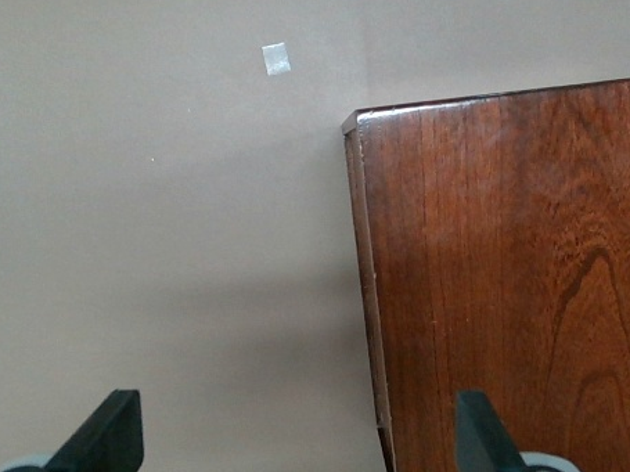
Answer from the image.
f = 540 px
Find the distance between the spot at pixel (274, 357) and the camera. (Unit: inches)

23.4 in.

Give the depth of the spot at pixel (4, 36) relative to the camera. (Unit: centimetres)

54.0 cm.

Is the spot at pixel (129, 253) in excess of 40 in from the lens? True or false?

False.

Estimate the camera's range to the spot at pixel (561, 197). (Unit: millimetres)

362 mm.

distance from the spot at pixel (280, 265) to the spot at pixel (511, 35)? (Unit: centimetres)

34.2 cm.

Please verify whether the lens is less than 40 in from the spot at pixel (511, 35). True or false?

True.

